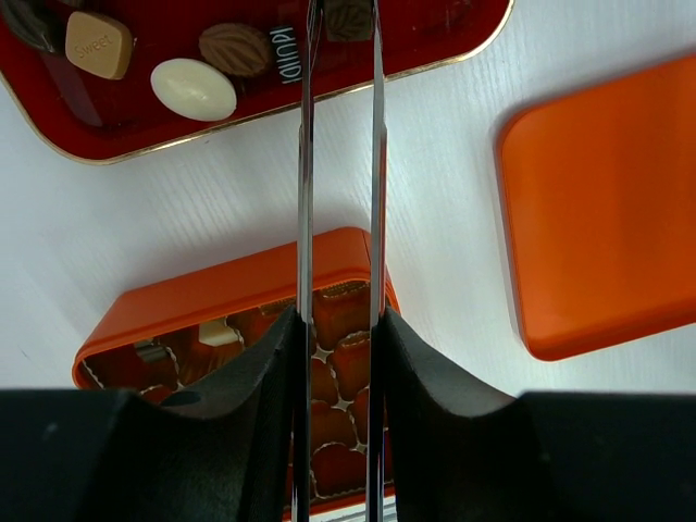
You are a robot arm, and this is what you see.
> Turn this photo 90° to the right: does the brown leaf end up below or above the tan square?
[A] below
[B] above
A
> To line up the gripper with the tan square, which way, right or left, should the tan square be moved in the camera's view?
[A] left
[B] right
B
> Once the photo is flipped left to right, which side of the frame holds the brown leaf, right or left?
[A] right
[B] left
A
